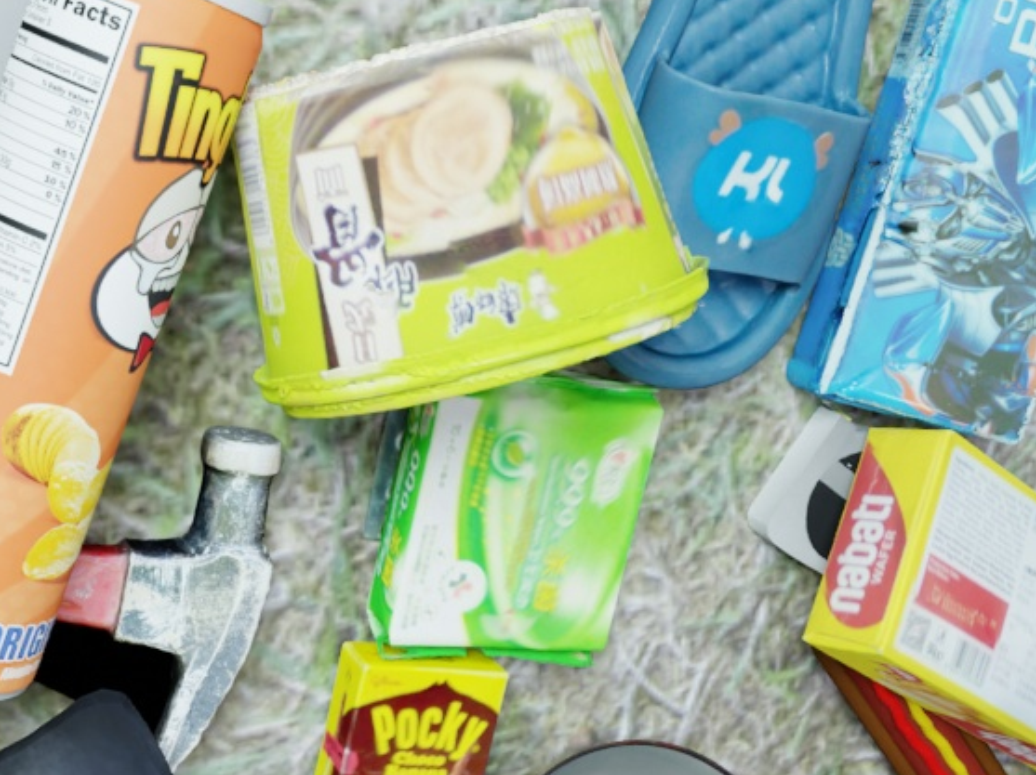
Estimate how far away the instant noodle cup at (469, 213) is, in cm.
52.7
